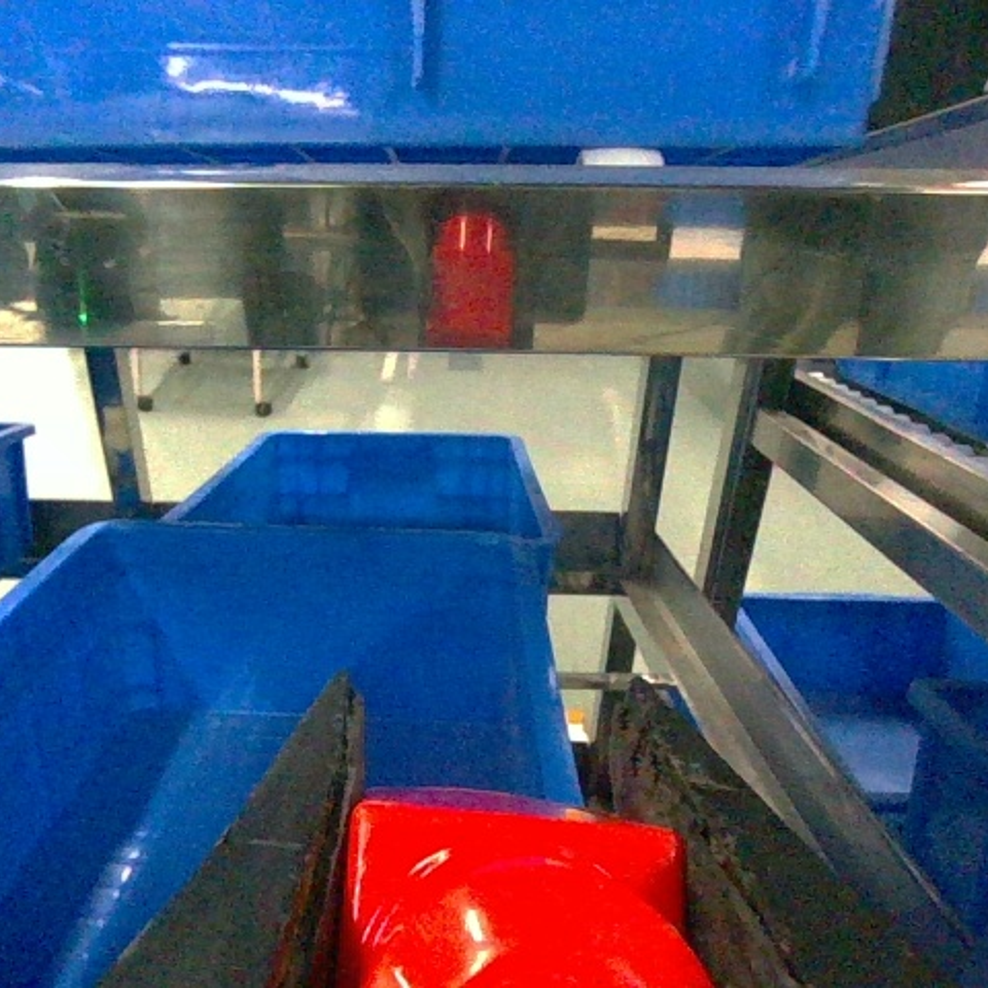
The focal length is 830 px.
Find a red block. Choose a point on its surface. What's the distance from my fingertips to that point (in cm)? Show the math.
Where the fingertips would meet: at (485, 699), depth: about 10.1 cm
Red block: at (513, 896), depth: about 6.7 cm
Ahead = object depth - fingertip depth = 6.7 - 10.1 = -3.4 cm
Right of the fingertips: about -0.1 cm
Down from the fingertips: about 0.8 cm
Straight-line distance = sqrt(ahead^2 + right^2 + down^2) = sqrt((-3.4)^2 + (-0.1)^2 + 0.8^2) = 3.5 cm
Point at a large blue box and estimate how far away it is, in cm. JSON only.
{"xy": [155, 702], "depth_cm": 66.0}
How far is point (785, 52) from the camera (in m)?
0.20
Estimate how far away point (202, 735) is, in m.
0.63
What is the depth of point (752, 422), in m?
0.92
